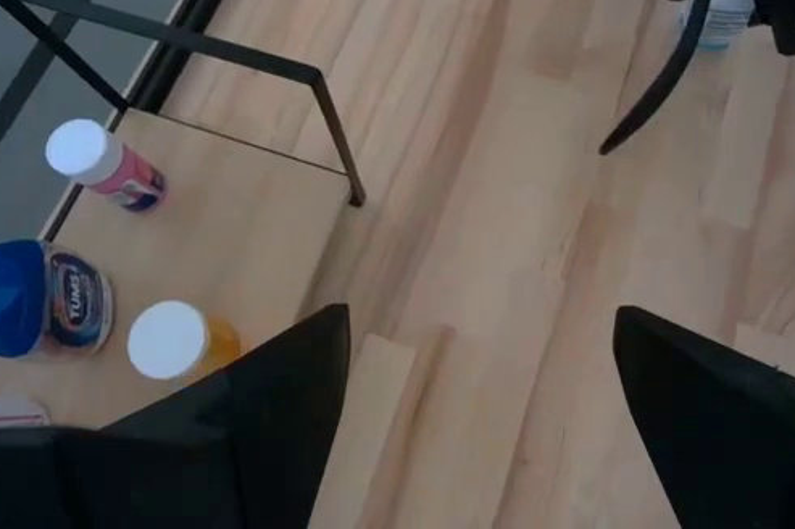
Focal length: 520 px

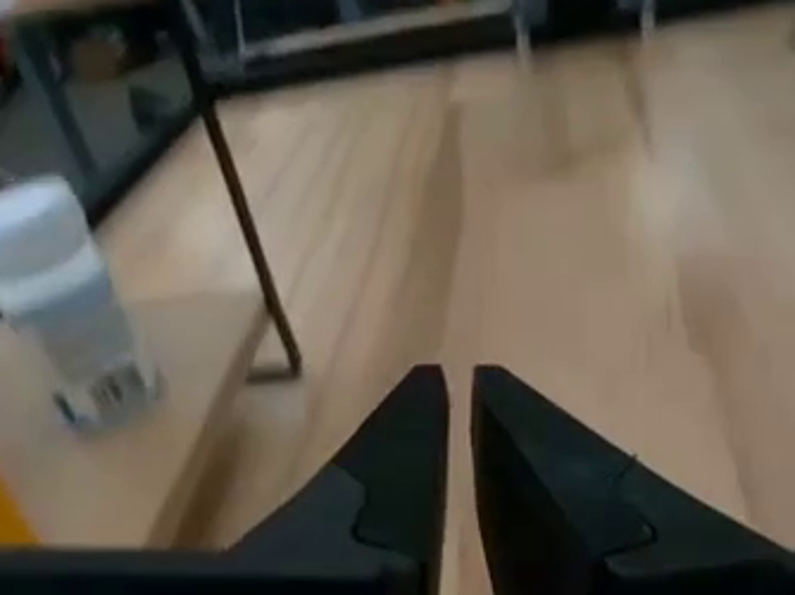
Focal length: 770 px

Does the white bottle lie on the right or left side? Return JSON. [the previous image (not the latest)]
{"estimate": "left"}
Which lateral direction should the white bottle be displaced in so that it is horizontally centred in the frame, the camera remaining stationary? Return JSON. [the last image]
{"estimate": "right"}
